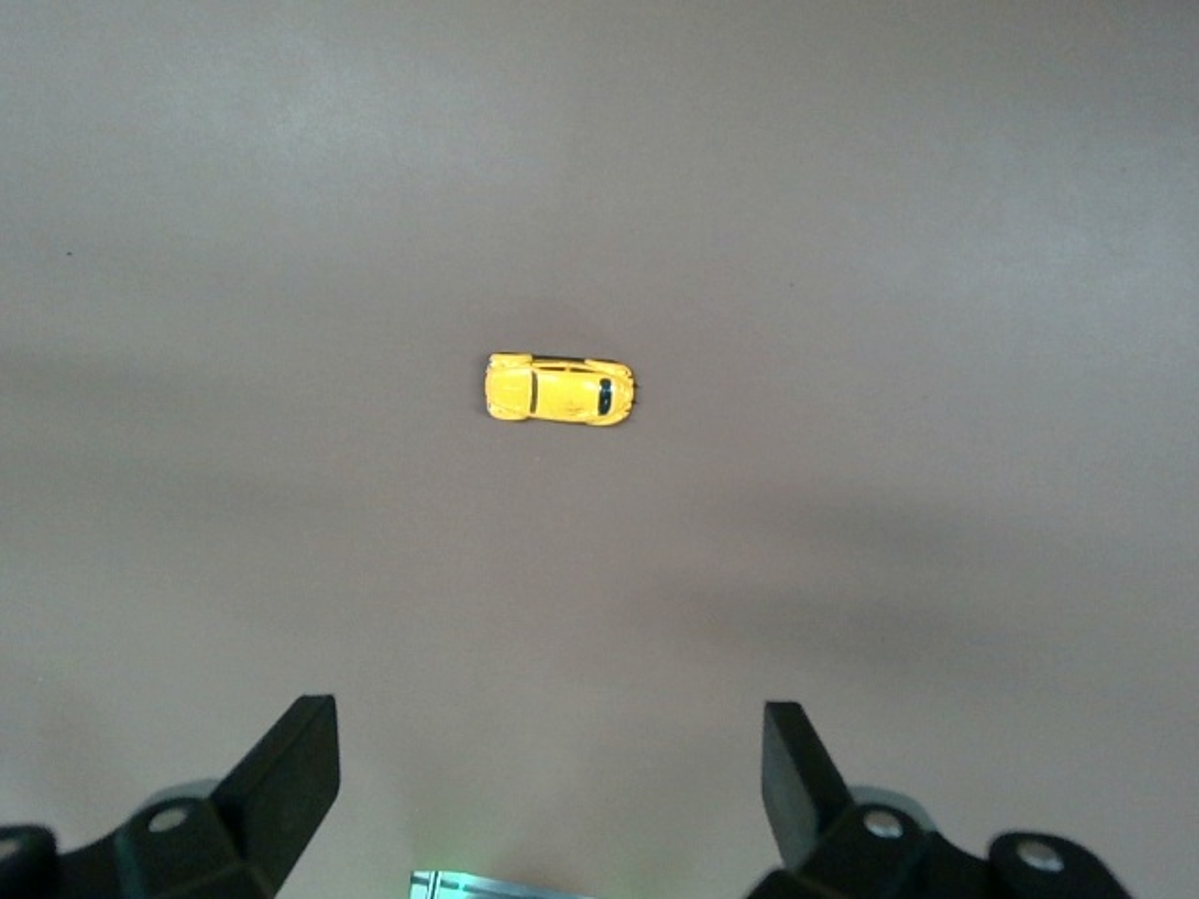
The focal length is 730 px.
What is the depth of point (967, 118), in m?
0.48
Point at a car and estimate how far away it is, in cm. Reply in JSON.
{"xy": [561, 390], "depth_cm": 49.7}
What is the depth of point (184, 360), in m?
0.54
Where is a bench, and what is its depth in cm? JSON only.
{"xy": [935, 227], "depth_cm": 49.9}
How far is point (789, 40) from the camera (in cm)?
47.5
